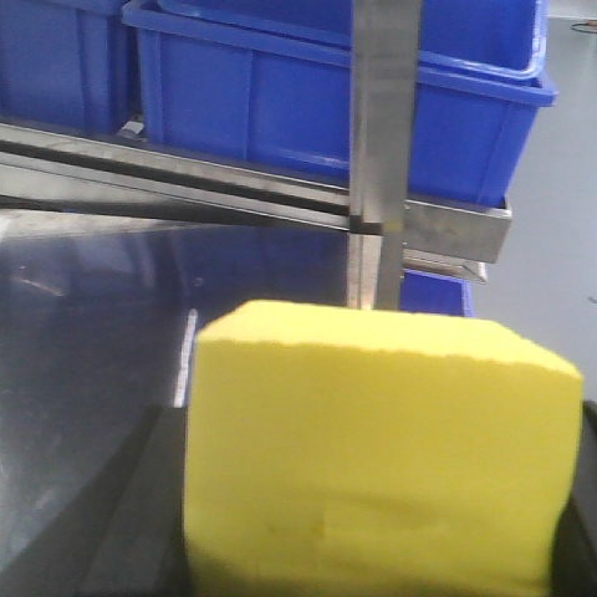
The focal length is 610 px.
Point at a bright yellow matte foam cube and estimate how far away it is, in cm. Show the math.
Pixel: (377, 449)
Edge pixels: (187, 446), (575, 465)
Span in pixels = √((575 - 187)² + (465 - 446)²) = 388 px
True span ≈ 5.1 cm
Depth = focal length · true span / span in pixels = 610 · 5.1 / 388 = 8.0 cm
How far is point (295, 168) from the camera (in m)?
0.738
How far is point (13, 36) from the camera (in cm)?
68.5
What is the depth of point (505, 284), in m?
2.204
